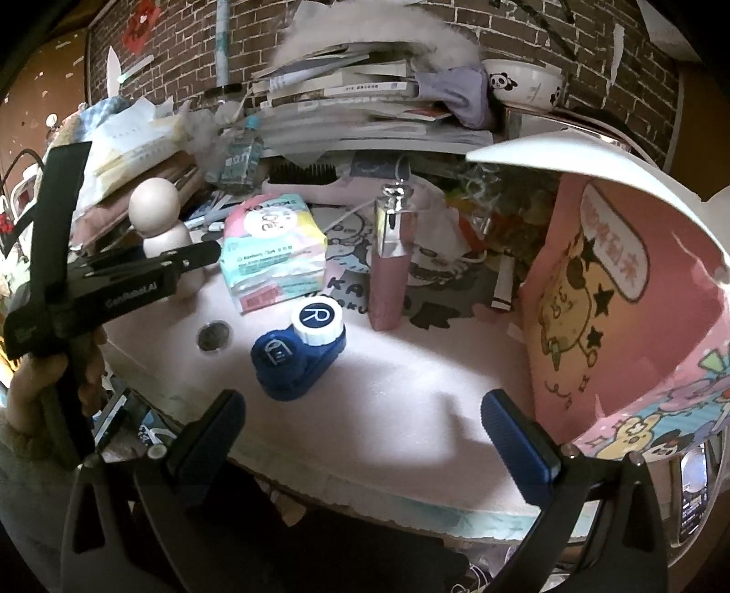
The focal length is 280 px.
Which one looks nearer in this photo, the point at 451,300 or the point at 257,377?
the point at 257,377

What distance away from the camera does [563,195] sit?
131 millimetres

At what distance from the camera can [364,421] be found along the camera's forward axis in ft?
0.457

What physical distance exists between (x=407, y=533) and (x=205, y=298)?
213 mm

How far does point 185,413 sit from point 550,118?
0.423 metres

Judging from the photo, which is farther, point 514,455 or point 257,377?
point 257,377

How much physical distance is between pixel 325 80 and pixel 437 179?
21.4 cm

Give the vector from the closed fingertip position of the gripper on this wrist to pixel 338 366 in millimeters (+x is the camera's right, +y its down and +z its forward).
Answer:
(-17, -3, 34)

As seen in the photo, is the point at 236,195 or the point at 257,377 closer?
the point at 257,377

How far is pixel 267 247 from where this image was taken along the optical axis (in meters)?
0.160

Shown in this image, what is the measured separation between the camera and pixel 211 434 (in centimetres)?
7.5

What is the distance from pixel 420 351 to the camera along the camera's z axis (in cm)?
17.1

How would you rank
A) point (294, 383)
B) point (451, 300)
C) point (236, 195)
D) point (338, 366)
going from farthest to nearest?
point (236, 195), point (451, 300), point (338, 366), point (294, 383)

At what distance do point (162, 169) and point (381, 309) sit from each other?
0.296 metres

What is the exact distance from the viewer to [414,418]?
0.141 metres

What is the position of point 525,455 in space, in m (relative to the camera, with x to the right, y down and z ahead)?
(0.050, 0.045, 0.068)

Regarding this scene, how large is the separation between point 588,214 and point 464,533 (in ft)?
0.547

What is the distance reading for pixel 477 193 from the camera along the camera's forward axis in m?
0.317

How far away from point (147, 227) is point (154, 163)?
0.473 feet

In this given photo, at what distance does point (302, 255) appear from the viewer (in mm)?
169

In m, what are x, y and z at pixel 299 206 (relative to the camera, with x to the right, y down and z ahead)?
(-0.050, -0.077, 0.197)

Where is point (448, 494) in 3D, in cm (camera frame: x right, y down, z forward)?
(4.1, 9.1, 11.1)

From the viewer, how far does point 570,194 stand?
0.121 meters

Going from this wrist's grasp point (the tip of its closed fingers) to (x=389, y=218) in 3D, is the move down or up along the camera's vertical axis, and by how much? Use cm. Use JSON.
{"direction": "up", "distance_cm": 8.0}

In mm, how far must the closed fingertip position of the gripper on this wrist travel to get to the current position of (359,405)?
23

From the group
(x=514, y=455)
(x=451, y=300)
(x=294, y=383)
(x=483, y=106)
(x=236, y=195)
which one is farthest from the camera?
(x=236, y=195)

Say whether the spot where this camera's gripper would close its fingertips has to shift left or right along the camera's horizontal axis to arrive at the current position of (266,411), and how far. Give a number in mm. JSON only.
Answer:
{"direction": "left", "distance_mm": 55}
